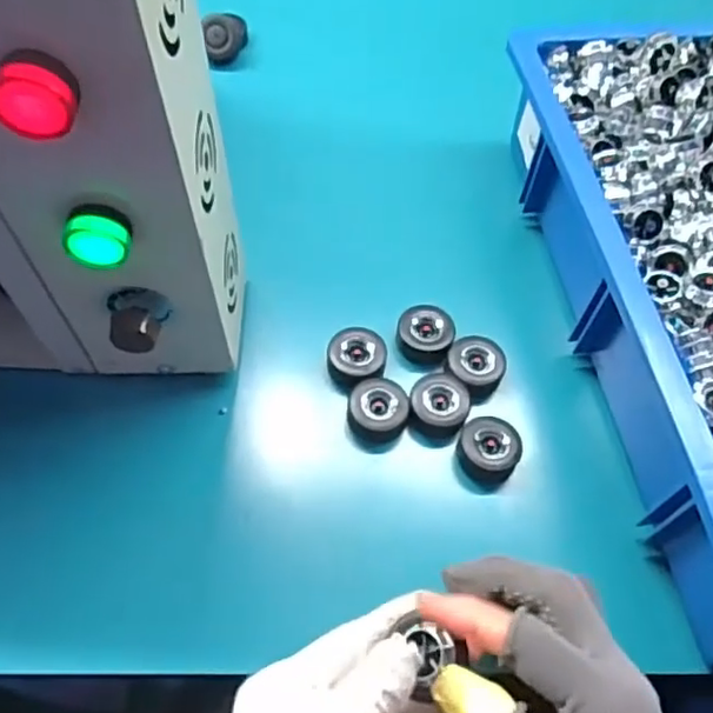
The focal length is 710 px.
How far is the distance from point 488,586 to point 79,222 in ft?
0.81

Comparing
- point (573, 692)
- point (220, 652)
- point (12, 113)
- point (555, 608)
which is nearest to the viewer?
point (12, 113)

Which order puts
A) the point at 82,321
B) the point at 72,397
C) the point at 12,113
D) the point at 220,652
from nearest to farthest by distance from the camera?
the point at 12,113 < the point at 82,321 < the point at 72,397 < the point at 220,652

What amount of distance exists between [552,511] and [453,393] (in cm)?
13.2

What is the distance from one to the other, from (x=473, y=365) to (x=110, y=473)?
0.26 meters

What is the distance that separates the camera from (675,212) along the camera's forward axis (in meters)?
0.43

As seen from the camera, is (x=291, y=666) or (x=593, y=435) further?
(x=593, y=435)

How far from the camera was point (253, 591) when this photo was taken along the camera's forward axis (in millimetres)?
544

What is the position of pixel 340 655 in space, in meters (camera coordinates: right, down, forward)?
(-0.007, 0.138, 0.325)

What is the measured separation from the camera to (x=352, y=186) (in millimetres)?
793

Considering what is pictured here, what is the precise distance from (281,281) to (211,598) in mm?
352

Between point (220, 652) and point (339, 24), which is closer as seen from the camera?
point (220, 652)

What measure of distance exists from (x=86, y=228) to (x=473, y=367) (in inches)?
9.96

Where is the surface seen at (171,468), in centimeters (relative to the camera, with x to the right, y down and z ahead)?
(-13.5, 8.2, 51.5)

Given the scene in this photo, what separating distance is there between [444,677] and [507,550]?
0.891 ft

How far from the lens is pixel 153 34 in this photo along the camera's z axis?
0.25m

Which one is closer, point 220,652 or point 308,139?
point 220,652

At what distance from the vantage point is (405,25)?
0.77 metres

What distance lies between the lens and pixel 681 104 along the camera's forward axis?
0.47m

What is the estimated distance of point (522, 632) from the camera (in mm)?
293

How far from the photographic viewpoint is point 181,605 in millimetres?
515

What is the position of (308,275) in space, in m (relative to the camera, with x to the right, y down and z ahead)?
(-0.052, -0.088, 0.774)

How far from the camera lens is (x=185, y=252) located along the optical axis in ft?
1.12
